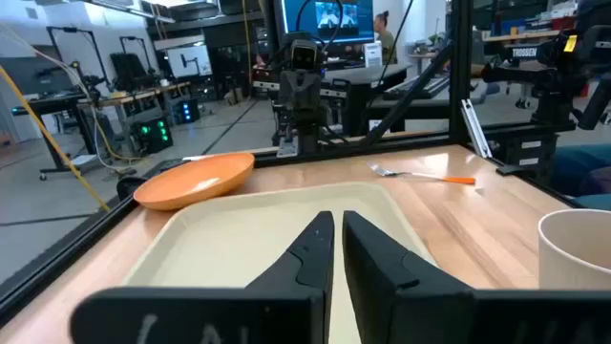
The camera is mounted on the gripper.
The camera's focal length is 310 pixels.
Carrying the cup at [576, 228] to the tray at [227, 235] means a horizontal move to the left in the frame.
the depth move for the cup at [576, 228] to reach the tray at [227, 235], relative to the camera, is farther
